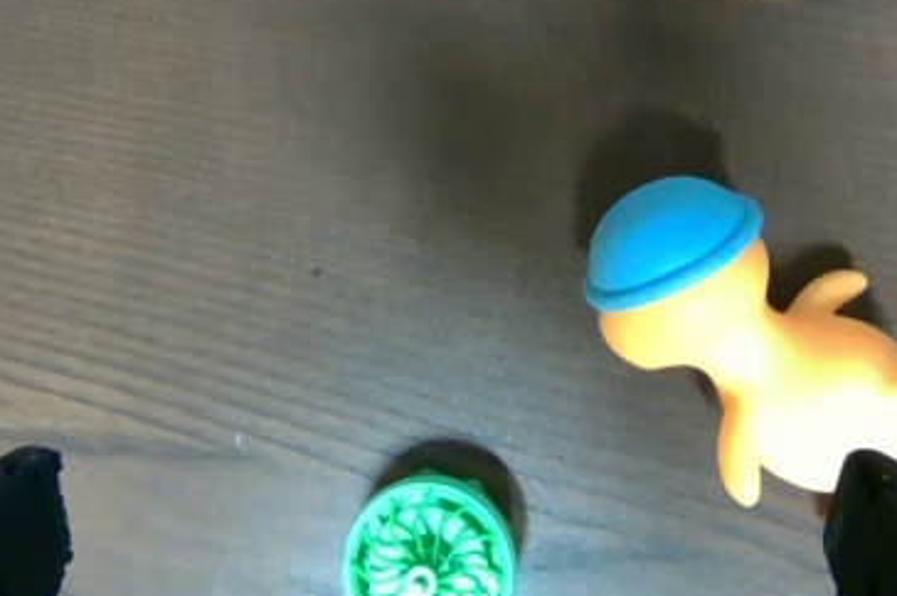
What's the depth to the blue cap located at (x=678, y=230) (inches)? 8.4 in
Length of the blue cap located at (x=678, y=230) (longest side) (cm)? 4.7 cm
